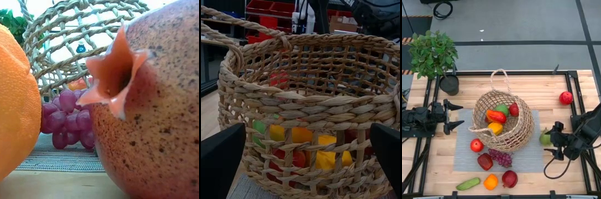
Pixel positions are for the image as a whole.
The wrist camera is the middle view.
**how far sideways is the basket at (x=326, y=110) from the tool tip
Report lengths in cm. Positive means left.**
-1.5

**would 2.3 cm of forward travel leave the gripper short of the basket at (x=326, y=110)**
yep

